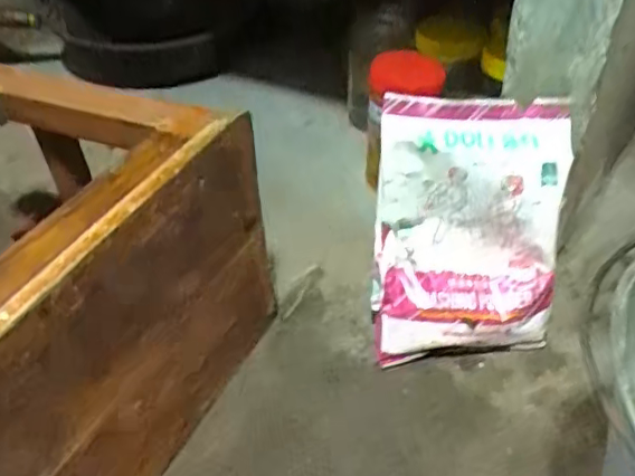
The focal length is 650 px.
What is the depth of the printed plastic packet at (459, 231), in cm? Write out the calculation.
Opposite edges: (471, 98), (471, 349)
True size ≈ 21.0 cm
Apparent size = 349 - 98 = 251 px
Depth = focal length * true size / apparent size = 650 * 21.0 / 251 = 54.4 cm
